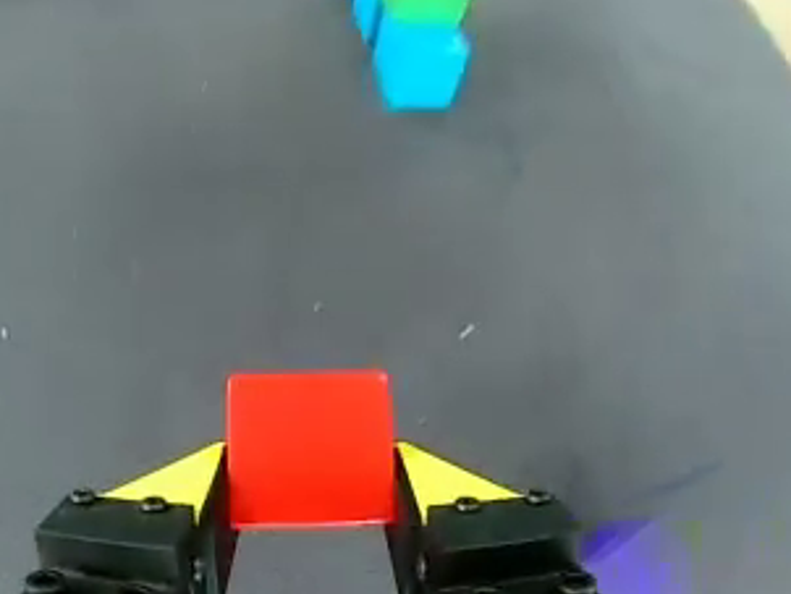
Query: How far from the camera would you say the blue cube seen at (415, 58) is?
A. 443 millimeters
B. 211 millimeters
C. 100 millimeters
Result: B. 211 millimeters
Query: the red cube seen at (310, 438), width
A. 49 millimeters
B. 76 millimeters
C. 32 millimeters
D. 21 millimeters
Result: C. 32 millimeters
